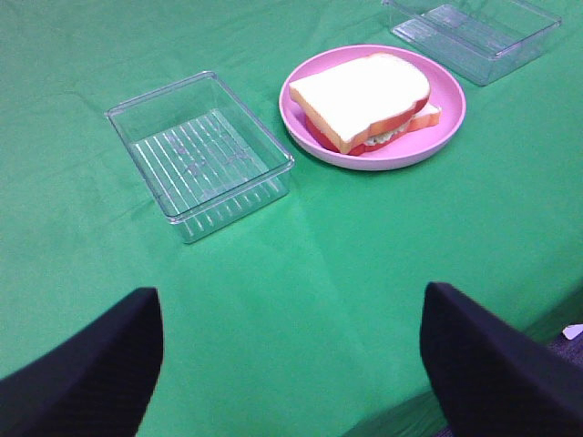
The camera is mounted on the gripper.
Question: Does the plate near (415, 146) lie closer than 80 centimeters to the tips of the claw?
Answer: yes

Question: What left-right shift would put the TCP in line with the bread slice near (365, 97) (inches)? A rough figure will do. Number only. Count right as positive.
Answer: 3

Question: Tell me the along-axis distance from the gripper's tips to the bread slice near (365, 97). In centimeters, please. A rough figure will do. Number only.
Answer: 39

